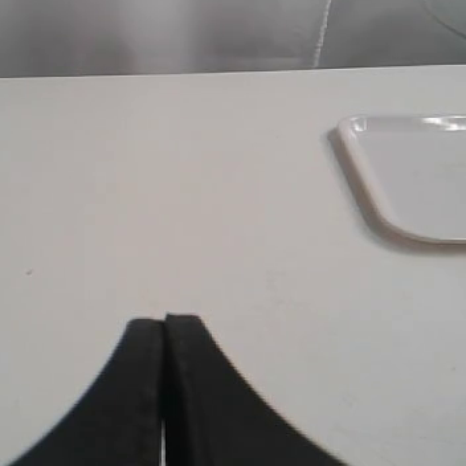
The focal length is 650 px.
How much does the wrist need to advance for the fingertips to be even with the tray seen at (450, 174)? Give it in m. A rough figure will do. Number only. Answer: 0.37
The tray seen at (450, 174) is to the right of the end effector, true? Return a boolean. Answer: true
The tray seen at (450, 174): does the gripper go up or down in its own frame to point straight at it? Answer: down
